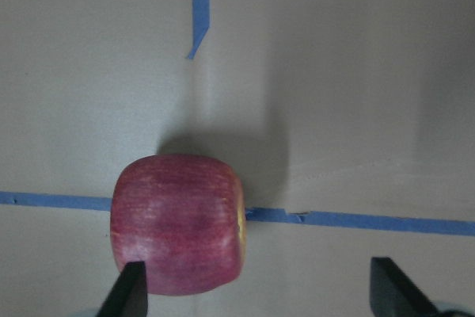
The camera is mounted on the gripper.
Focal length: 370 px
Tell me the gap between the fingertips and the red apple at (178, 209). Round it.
around 4 cm
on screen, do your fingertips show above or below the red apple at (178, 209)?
below
